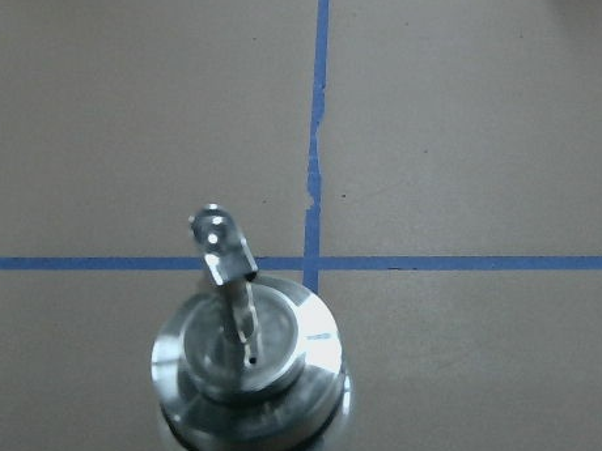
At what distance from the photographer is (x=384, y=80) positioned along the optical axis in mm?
497

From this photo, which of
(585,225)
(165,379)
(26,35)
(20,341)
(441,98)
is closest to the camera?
(165,379)

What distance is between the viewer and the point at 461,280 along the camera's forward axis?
36.8 centimetres

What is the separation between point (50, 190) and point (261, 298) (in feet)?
1.057

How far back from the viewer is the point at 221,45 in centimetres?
53.9

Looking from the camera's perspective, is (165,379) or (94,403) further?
(94,403)

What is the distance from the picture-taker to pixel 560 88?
1.575ft

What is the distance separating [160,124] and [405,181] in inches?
7.65

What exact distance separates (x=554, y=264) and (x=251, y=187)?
20.6 cm

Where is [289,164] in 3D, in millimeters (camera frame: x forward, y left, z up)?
(439, 8, 44)

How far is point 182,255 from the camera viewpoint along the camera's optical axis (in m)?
0.391

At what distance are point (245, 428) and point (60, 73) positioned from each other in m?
0.455

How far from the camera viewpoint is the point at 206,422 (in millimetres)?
150

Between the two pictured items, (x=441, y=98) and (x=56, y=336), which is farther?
(x=441, y=98)

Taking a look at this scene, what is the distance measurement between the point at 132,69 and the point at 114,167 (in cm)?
11.7

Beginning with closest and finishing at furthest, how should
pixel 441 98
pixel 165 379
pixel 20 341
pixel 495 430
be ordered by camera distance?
pixel 165 379 → pixel 495 430 → pixel 20 341 → pixel 441 98

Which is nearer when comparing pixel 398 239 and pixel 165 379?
pixel 165 379

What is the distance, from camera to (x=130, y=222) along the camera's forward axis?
0.410 metres

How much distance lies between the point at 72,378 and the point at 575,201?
1.097 ft

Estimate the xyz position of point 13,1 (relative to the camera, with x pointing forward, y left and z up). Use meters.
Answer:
(0.600, 0.278, 0.217)

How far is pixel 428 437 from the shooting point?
1.007 ft

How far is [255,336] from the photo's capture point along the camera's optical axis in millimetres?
154

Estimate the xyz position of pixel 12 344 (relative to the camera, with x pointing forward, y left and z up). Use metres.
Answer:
(0.354, 0.168, -0.069)
